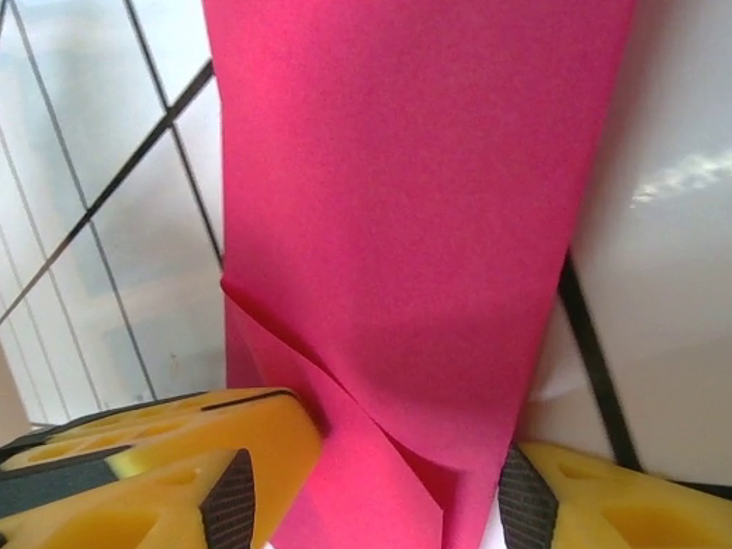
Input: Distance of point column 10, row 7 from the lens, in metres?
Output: 0.230
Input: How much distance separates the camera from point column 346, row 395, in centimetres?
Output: 12.0
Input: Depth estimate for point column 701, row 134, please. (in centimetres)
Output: 6.2
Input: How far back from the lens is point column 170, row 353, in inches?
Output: 8.0
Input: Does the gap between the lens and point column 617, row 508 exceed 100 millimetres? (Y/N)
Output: N
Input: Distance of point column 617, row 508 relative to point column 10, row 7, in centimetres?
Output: 28.0
